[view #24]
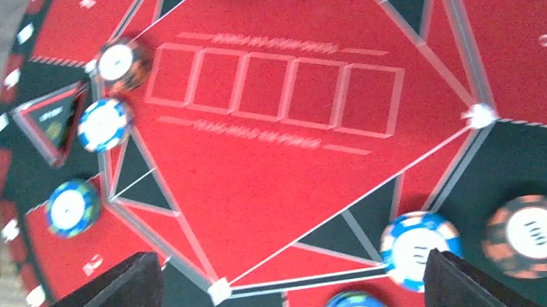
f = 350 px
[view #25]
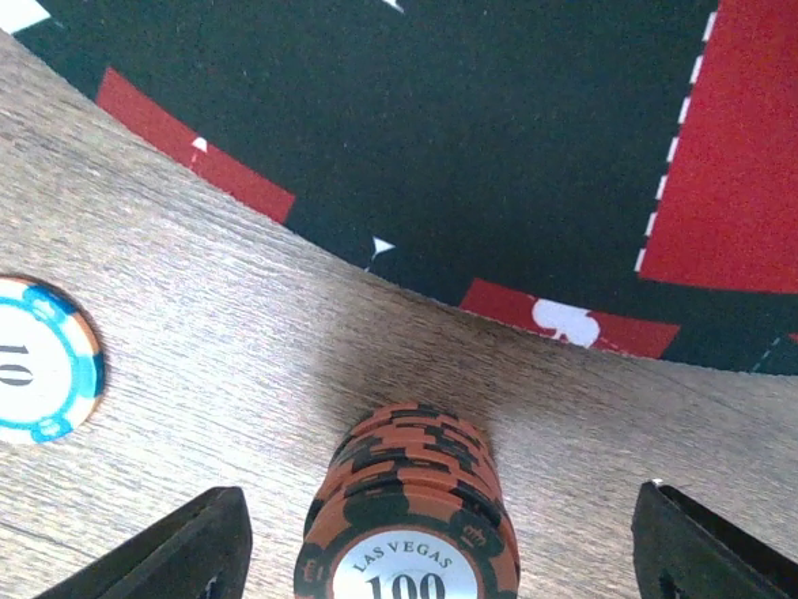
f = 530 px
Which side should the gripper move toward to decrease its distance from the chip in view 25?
left

